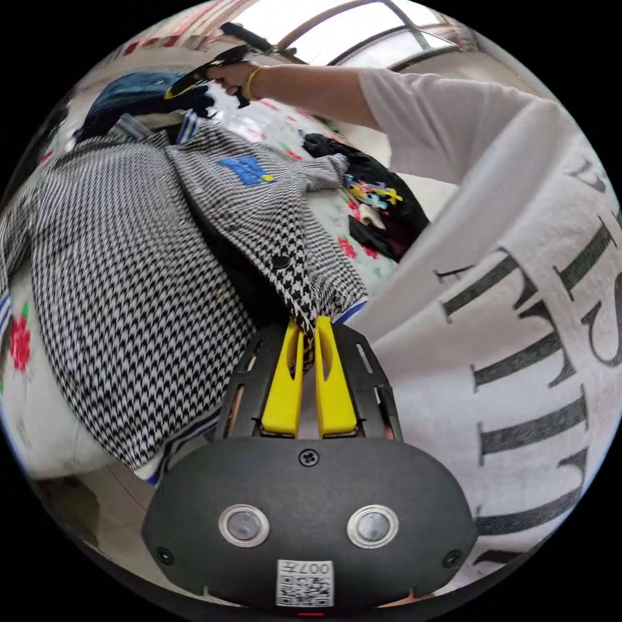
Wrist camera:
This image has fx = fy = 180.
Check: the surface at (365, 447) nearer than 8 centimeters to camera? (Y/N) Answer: Y.
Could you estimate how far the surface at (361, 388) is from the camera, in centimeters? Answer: Roughly 7.5 centimeters from the viewpoint.
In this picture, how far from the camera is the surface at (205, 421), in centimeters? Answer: Around 14.6 centimeters.
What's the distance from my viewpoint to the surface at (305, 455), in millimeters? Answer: About 48 millimeters from the camera.
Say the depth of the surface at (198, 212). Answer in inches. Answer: It's roughly 7.4 inches from the lens.
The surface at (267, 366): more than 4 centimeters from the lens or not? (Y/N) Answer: Y.
